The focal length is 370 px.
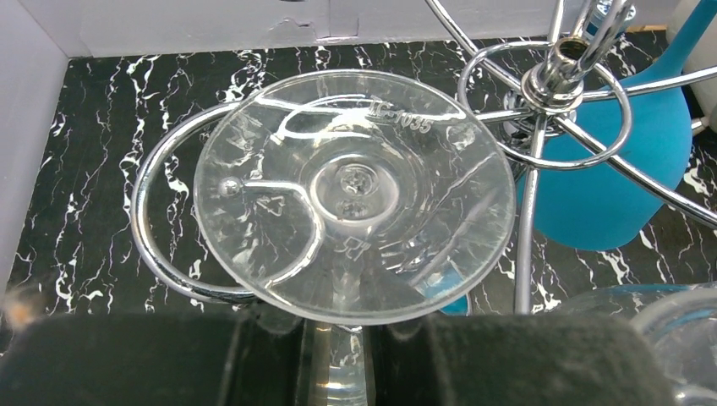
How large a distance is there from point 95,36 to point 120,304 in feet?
1.29

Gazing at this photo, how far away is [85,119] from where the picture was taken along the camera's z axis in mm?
495

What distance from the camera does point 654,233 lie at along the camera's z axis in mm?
454

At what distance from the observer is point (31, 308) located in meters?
0.39

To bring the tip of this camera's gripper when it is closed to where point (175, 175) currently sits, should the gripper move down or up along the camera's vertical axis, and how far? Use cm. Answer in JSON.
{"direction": "up", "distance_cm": 5.7}

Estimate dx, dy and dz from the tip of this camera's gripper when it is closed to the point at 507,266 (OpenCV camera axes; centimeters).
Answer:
(18.6, 5.3, 28.0)

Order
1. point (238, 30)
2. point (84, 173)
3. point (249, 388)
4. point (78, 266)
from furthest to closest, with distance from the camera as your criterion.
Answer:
point (238, 30)
point (84, 173)
point (78, 266)
point (249, 388)

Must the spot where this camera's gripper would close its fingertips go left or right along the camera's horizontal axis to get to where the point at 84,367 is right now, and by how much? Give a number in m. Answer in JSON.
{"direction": "left", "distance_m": 0.020}

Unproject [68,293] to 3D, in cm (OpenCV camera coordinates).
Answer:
(-31.3, 9.5, 39.8)

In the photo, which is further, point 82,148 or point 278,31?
point 278,31

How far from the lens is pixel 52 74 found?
519 millimetres

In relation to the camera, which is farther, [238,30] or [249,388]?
[238,30]

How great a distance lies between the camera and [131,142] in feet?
1.58

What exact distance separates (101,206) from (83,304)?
11.8cm

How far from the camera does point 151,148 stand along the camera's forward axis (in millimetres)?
480

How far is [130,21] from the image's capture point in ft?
1.68

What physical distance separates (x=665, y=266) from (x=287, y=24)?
0.60 meters

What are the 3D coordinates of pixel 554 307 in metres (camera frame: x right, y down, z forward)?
(0.228, 0.114, 0.409)

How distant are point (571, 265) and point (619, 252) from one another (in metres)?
0.07

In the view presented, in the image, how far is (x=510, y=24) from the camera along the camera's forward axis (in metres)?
0.59

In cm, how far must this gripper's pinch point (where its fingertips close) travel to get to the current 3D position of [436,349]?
11.5

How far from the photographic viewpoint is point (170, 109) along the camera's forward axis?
50.7 centimetres

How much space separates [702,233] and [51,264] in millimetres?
786

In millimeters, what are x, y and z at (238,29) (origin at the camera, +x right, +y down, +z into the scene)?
(-169, -264, 540)

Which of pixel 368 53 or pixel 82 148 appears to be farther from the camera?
pixel 368 53

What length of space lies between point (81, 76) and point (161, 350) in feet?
2.15

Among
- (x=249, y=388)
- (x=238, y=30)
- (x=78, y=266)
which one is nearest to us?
(x=249, y=388)
